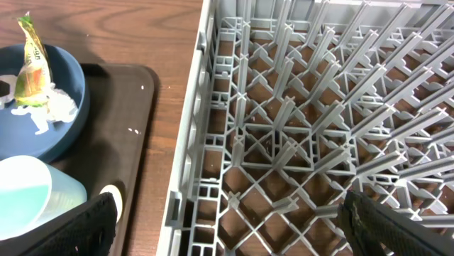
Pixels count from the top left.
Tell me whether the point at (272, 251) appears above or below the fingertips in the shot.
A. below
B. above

A

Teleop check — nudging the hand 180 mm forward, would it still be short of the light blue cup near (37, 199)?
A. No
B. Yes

A

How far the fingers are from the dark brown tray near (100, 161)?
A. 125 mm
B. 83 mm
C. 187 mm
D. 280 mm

D

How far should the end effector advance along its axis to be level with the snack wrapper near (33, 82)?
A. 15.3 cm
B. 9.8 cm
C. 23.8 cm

C

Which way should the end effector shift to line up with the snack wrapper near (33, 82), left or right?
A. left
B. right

A

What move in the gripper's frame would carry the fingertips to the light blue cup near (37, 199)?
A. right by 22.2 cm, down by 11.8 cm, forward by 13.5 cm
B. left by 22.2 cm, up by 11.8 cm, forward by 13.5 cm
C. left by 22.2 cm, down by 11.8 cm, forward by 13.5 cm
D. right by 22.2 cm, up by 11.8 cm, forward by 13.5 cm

C

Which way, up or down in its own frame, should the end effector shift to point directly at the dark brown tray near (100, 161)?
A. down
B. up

A

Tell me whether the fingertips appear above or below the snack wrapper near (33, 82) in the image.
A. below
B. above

A

